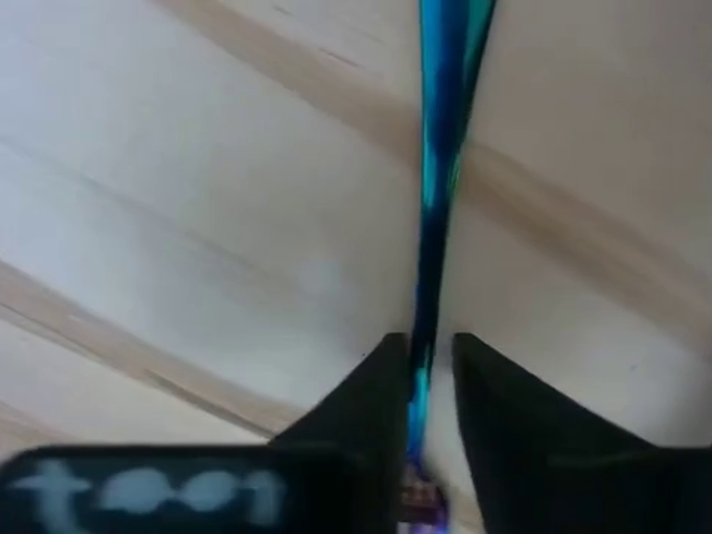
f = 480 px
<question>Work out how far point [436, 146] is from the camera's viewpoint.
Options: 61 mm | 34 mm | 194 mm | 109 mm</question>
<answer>109 mm</answer>
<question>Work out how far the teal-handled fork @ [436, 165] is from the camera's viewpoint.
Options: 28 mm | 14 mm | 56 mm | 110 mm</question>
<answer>110 mm</answer>
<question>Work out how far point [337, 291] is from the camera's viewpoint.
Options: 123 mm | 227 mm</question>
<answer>123 mm</answer>
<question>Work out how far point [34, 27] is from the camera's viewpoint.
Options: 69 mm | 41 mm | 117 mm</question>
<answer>117 mm</answer>
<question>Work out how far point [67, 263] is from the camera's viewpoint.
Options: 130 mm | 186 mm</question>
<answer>130 mm</answer>
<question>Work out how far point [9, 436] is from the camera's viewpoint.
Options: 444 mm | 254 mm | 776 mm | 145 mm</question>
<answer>145 mm</answer>
